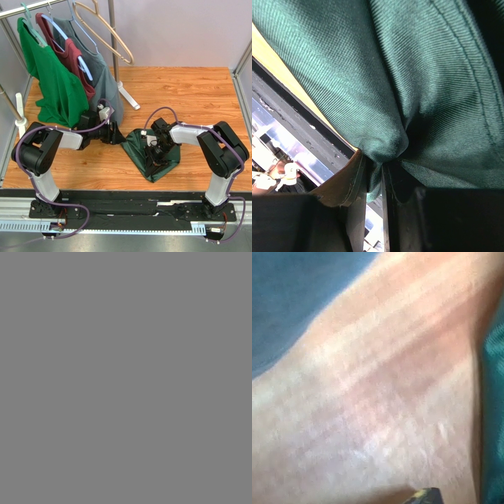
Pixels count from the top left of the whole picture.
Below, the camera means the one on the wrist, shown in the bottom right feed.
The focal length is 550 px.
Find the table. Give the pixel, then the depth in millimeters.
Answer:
[309, 420], 144 millimeters

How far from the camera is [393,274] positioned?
0.157m

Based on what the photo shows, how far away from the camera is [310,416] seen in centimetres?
14.4

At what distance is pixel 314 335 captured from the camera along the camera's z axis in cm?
14.7

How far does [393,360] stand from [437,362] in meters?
0.013

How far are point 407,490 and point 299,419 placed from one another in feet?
0.111

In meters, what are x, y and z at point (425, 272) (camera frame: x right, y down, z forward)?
(0.014, -0.030, 0.161)

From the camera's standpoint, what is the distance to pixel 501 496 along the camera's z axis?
0.523 feet

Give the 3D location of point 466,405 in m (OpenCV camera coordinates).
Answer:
(0.026, 0.008, 0.162)

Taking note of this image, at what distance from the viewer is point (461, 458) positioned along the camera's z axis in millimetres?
159

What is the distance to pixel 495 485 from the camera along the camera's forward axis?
0.159 meters

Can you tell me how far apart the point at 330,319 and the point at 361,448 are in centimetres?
3.3

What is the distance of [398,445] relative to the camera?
0.499 feet

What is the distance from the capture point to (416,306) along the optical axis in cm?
15.9
